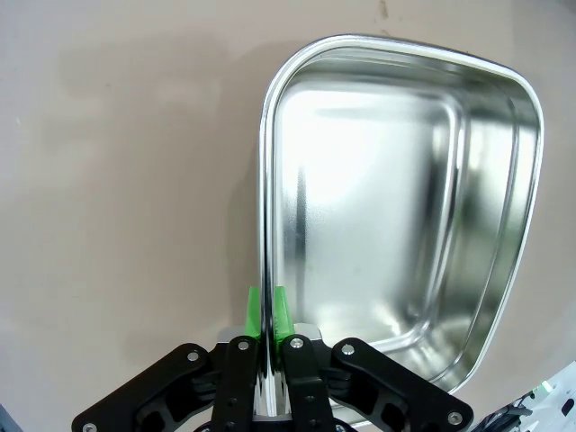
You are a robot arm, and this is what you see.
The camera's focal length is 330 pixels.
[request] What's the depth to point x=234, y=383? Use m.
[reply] 0.087 metres.
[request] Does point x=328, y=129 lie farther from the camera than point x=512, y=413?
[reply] No.
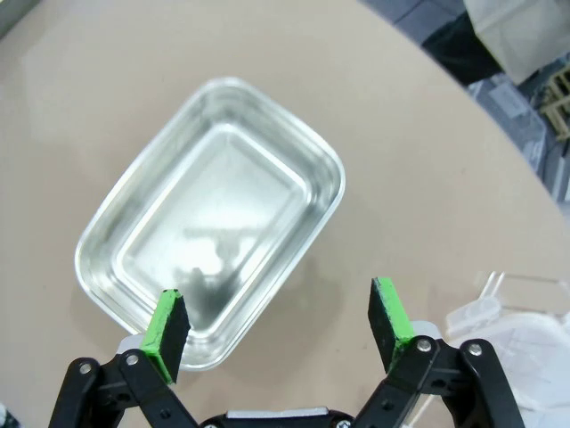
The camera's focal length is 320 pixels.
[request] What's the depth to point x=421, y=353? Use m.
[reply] 0.086 metres.
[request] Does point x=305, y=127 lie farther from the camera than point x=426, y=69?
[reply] No.
